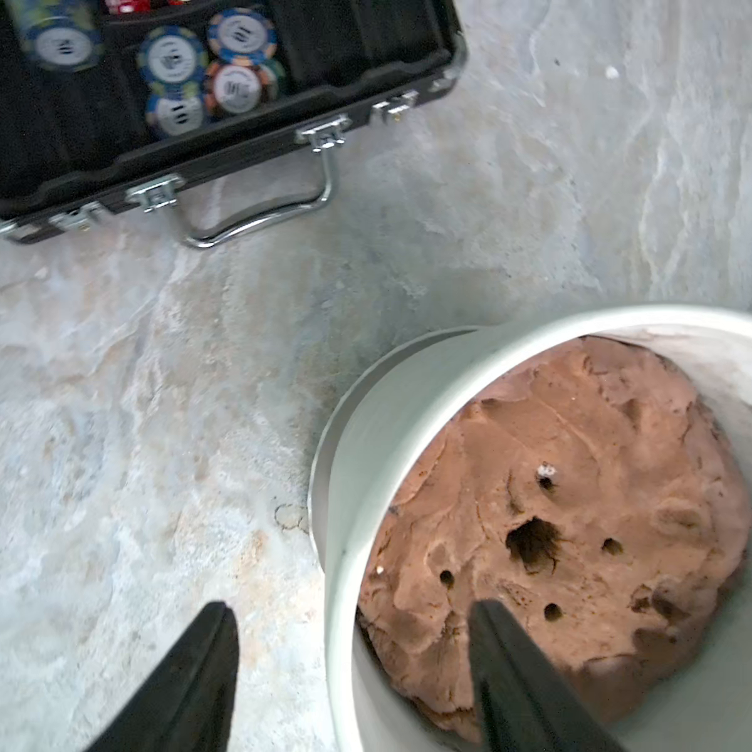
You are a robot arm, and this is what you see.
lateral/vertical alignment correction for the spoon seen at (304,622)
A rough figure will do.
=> I can't see the spoon here.
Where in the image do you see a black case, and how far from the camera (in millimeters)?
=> (20,163), 251 mm
